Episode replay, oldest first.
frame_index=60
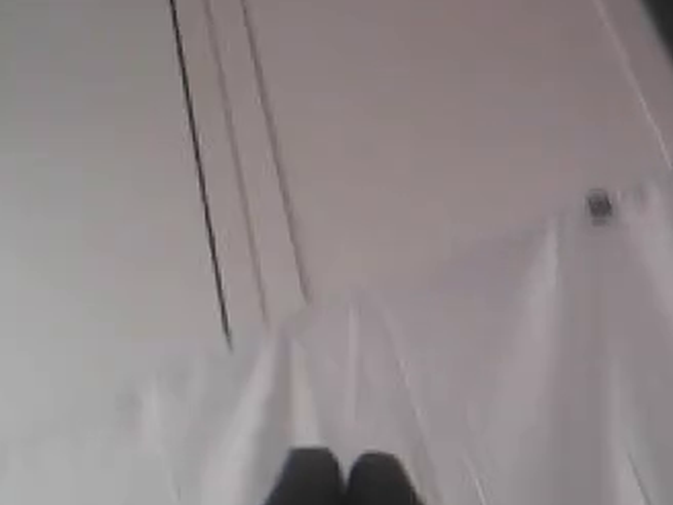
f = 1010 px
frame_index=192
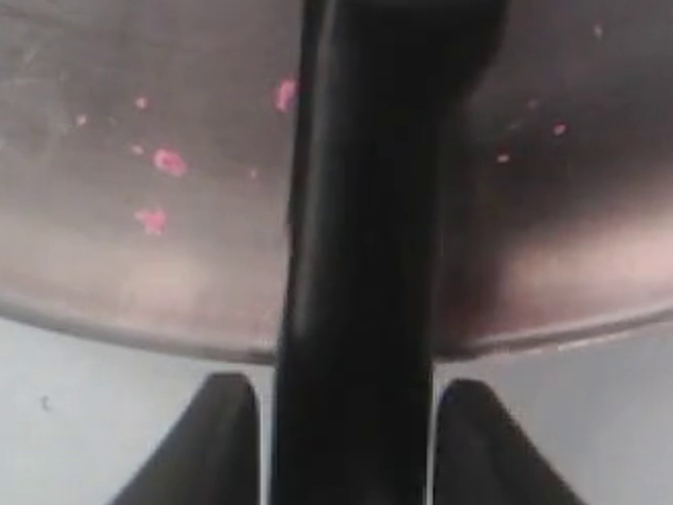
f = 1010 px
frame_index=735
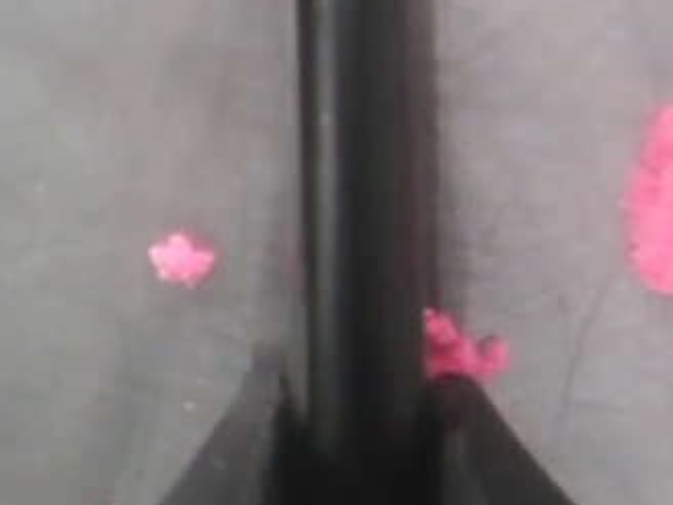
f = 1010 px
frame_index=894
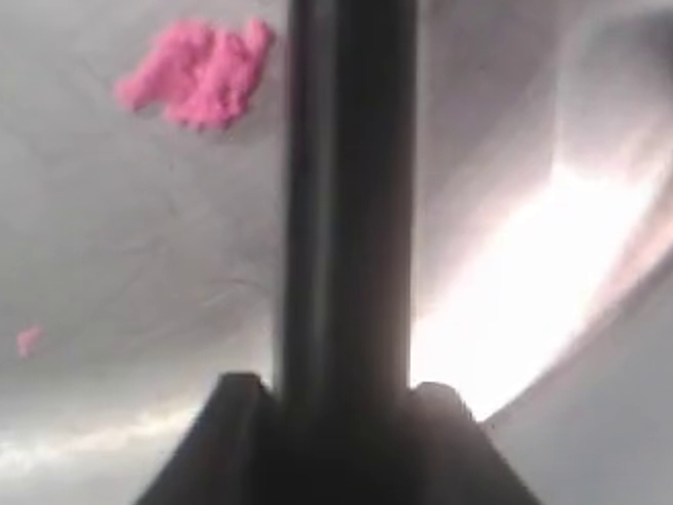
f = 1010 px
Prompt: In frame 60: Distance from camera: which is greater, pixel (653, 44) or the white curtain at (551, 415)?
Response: Pixel (653, 44).

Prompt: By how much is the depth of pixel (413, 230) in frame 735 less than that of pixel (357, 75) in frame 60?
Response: 62.6 cm.

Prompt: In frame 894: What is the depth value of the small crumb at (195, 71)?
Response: 13.0 cm.

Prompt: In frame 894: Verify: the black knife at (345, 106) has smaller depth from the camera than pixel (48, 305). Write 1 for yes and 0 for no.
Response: 1

